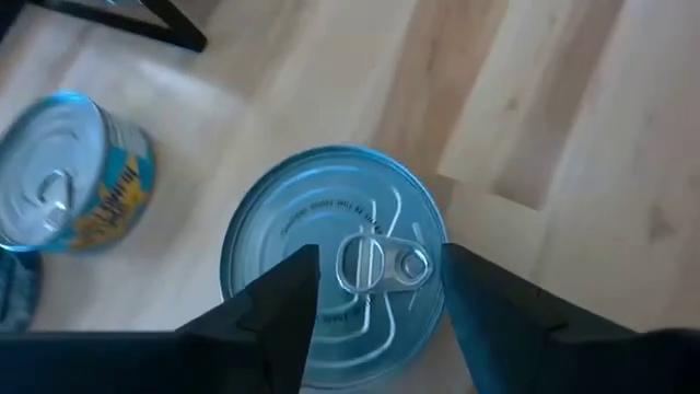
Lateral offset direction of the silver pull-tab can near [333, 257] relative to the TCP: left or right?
Left
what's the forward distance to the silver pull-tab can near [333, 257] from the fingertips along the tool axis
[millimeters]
About 13 millimeters
